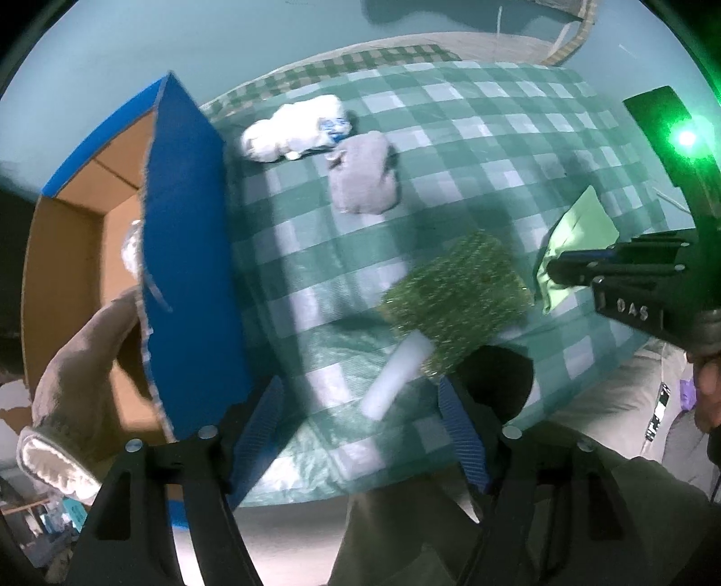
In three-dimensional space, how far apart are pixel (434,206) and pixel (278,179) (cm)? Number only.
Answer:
13.6
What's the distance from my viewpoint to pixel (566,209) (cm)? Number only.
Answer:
20.2
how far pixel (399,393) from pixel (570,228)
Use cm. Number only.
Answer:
21.8
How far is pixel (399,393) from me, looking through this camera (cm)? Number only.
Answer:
19.3
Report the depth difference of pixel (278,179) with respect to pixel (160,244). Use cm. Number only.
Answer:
9.7
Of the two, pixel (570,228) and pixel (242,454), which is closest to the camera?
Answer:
pixel (242,454)
